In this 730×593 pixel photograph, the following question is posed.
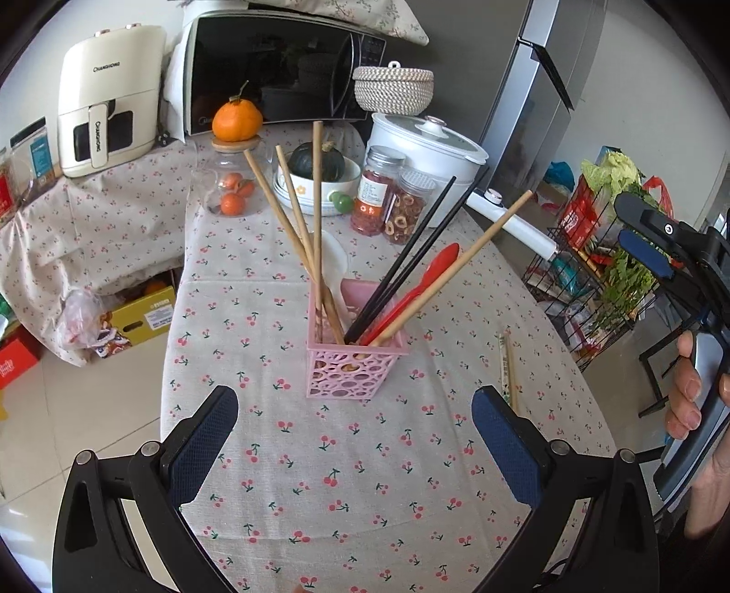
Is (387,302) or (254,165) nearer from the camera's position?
(254,165)

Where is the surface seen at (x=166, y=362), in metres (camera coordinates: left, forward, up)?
(0.212, 0.255, -0.061)

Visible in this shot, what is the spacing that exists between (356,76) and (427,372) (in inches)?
21.91

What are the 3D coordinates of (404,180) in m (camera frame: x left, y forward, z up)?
(-0.072, 0.394, 0.195)

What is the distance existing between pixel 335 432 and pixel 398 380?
95 millimetres

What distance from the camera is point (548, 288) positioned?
564 mm

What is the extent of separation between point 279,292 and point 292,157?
26.0 centimetres

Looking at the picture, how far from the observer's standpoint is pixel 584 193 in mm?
414

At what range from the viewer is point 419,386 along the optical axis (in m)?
0.305

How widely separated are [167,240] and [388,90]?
0.558 meters

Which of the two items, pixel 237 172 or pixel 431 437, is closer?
pixel 431 437

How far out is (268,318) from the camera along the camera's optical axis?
0.322 m

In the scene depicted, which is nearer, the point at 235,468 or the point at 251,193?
the point at 235,468

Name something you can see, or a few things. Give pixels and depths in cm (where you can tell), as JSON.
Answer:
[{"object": "green squash", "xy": [303, 163], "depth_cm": 42.5}, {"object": "red spoon", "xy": [429, 278], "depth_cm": 20.5}, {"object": "cherry-print tablecloth", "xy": [347, 479], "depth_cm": 22.2}, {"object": "white pot", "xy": [424, 151], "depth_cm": 39.4}, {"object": "air fryer", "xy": [110, 101]}, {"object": "pink perforated holder", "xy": [356, 361], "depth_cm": 22.0}]

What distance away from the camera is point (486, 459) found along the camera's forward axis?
0.835ft

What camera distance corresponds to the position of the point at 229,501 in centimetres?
18.2

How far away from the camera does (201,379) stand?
0.826ft

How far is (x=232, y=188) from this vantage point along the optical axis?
409 millimetres
